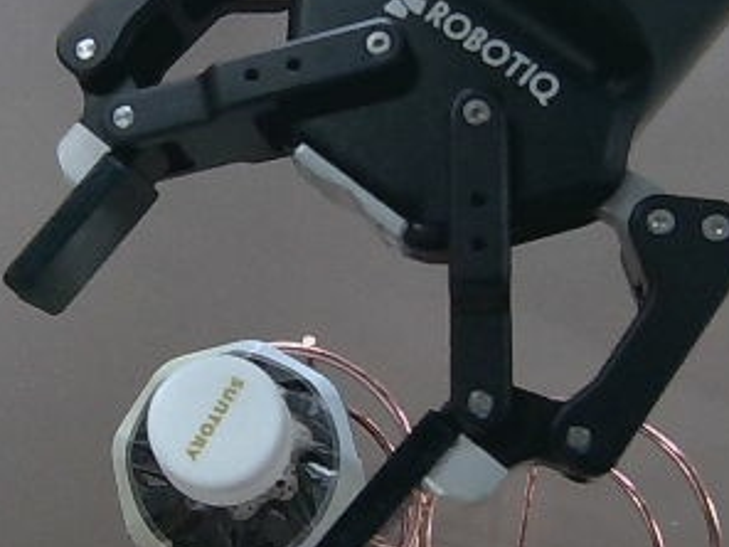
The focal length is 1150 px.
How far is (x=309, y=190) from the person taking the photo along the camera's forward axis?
520 millimetres

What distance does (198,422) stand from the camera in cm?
28.4

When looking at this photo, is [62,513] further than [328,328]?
No

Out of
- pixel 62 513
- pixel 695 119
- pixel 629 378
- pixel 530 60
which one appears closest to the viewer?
pixel 629 378

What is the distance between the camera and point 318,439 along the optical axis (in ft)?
1.017

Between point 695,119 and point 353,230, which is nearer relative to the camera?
point 353,230

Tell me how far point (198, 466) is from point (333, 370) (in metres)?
0.208

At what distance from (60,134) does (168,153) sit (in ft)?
0.967

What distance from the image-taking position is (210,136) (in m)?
0.244

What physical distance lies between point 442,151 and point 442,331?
26.6cm

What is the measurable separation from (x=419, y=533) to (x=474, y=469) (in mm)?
239

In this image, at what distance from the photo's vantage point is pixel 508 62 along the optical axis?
0.784 ft

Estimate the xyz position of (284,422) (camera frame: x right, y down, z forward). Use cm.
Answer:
(-2.0, 3.7, 28.6)

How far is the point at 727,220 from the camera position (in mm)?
223

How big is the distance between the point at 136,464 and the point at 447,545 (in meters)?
0.190

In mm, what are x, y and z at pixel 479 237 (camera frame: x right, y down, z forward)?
(22, -7, 224)

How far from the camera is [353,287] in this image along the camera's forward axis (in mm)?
502

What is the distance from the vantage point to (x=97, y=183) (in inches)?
9.53

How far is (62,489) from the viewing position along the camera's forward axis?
1.502 ft

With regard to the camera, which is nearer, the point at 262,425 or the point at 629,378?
the point at 629,378

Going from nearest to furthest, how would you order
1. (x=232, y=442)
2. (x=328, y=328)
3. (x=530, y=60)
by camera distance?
(x=530, y=60)
(x=232, y=442)
(x=328, y=328)

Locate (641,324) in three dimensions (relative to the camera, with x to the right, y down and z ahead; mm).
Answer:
(52, 10, 220)

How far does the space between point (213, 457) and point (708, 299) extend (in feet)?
0.412
